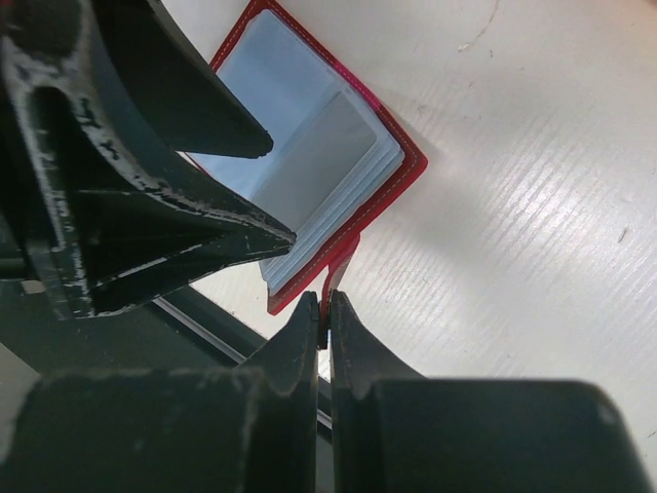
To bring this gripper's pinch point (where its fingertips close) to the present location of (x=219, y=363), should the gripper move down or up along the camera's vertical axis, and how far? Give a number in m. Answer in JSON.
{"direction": "down", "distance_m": 0.062}

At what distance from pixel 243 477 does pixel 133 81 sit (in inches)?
6.18

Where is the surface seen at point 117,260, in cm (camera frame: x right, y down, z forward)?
(-6.5, 0.3, 12.3)

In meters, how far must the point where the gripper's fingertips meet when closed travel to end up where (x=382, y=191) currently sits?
0.05

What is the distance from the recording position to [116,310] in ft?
0.45

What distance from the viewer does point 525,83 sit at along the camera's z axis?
18.8 centimetres

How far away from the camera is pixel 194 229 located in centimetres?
13.5

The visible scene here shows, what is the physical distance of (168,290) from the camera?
147 millimetres

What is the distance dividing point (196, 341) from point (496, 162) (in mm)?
230

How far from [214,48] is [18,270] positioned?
0.559ft

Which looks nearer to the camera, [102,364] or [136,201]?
[136,201]

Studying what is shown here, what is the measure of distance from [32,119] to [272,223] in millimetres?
92

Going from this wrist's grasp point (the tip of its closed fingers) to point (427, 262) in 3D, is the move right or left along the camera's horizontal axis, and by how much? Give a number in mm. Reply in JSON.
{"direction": "right", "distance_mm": 56}

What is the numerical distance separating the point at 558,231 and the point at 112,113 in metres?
0.20

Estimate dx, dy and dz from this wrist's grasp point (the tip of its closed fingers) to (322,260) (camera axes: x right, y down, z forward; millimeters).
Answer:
(-2, -14, 29)

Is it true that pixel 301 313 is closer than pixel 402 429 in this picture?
No

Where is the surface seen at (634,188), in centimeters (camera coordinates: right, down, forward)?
(14.2, -2.9, 18.4)

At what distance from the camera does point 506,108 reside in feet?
0.63

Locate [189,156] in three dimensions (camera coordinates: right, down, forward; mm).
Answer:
(-87, -59, 249)

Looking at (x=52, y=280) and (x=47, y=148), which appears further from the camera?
(x=52, y=280)

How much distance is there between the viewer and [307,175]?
0.20 m

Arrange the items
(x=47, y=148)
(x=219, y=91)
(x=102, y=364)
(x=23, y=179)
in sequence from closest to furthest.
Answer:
(x=47, y=148) → (x=23, y=179) → (x=219, y=91) → (x=102, y=364)

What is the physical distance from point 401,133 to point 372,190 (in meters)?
0.06

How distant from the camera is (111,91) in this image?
0.246ft

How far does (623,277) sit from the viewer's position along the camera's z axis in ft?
0.64

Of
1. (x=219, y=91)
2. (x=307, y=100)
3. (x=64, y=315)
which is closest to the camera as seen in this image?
(x=64, y=315)

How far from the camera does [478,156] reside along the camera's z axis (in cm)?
20.2
